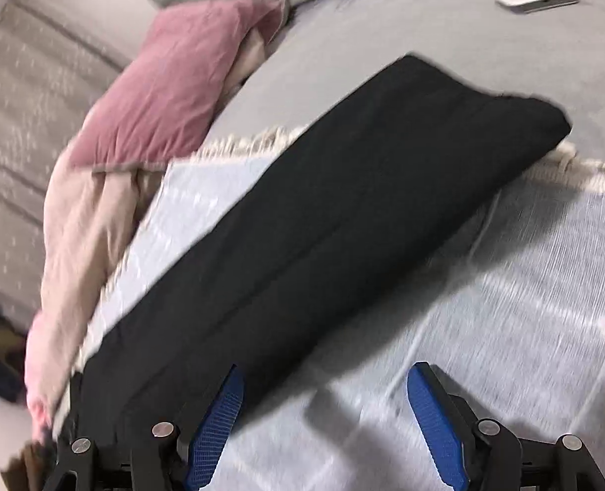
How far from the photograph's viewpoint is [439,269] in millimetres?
127

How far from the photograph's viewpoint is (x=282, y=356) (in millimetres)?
142

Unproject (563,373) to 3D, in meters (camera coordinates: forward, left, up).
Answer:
(0.071, -0.091, -0.041)

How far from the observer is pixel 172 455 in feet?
0.20

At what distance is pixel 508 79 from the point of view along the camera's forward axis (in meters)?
0.15

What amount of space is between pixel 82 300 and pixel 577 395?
0.85 meters

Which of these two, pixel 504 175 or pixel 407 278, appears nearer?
pixel 504 175

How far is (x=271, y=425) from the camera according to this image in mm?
140

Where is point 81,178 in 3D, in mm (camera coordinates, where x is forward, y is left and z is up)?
(648, 586, 198)

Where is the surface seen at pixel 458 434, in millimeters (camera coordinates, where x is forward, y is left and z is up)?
(62, -41, -49)

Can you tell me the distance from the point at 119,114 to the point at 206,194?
41.2 centimetres

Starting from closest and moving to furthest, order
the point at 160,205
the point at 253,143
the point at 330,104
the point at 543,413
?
the point at 543,413, the point at 330,104, the point at 253,143, the point at 160,205

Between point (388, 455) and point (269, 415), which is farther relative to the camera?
point (269, 415)

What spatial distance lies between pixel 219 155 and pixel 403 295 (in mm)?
372

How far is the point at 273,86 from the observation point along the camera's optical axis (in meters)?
0.45

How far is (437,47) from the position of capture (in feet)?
0.74

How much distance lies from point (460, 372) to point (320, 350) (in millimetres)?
71

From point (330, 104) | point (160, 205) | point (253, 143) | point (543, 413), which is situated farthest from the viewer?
point (160, 205)

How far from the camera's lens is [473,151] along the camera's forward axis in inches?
4.51

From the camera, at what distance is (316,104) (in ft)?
0.99

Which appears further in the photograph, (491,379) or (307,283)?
(307,283)

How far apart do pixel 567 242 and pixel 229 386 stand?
5.72 inches

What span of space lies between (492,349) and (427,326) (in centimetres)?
3.0
